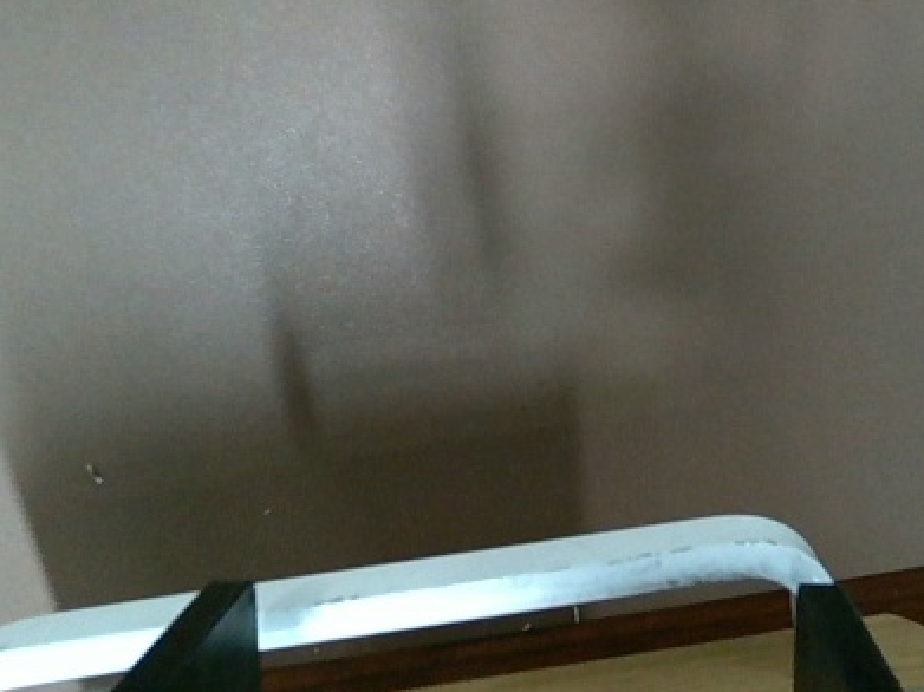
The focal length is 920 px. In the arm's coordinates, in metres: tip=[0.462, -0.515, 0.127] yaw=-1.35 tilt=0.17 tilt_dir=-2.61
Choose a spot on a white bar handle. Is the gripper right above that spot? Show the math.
White bar handle: at (532, 577)
Spot straight below the gripper: (528, 606)
Gap right in the image ≈ 0.000 m
Gap up in the image ≈ 0.006 m
Image right, in the arm's axes = (cos(yaw), sin(yaw)) = (cos(-1.35), sin(-1.35)) = (0.219, -0.976)
Image up, in the arm's axes = (-sin(yaw), cos(yaw)) = (0.976, 0.219)
Move = gap right × image right + gap up × image up = 0.000 × (0.219, -0.976) + 0.006 × (0.976, 0.219) = (0.006, 0.001) m
Goal = tip + move = (0.462, -0.515) + (0.006, 0.001) = (0.468, -0.514) m
Length of the move = √(0.006² + 0.001²) = 0.006 m
Lined up (within 0.02 m)? 0.006 < 0.02, so yes
